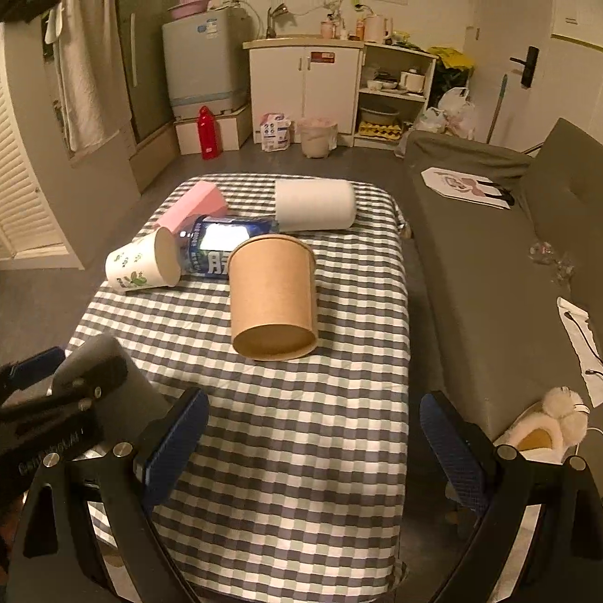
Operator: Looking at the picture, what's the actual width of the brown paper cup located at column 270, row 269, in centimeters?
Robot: 7.3
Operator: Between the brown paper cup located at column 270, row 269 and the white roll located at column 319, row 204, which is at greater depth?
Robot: white roll
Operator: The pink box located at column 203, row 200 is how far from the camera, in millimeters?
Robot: 344
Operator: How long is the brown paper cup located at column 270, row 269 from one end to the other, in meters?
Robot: 0.117
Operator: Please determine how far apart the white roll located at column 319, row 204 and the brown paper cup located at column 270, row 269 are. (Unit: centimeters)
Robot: 14.8
